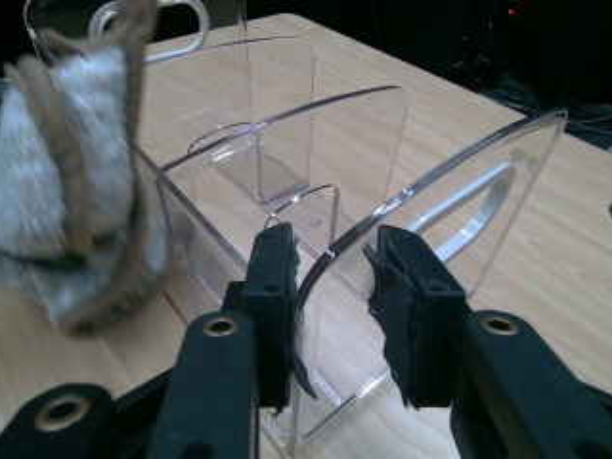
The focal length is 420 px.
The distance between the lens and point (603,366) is 0.242 m.
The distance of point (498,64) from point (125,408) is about 2.145 m.
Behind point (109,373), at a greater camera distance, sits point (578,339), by 0.034 m.
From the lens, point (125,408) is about 0.062 m away.
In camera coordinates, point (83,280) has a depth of 0.179 m.
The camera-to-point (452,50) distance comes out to 1.528 m.
